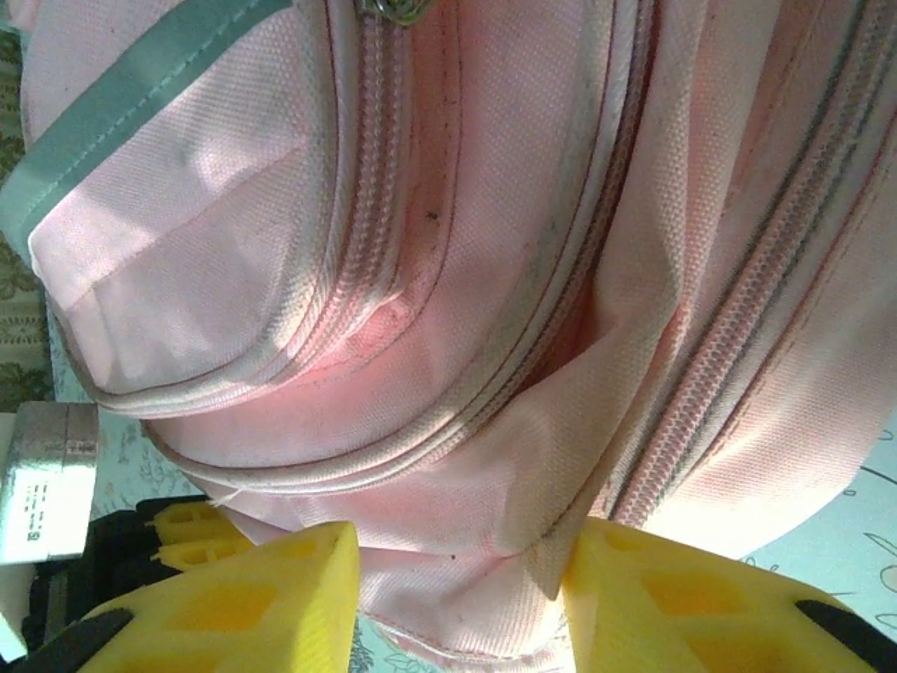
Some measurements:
finger alignment to the bag at (489, 349): 0.2 inches right, 1.2 inches up
the teal strip at (126, 84) in-plane TCP correction: 2.3 inches left, 2.8 inches up
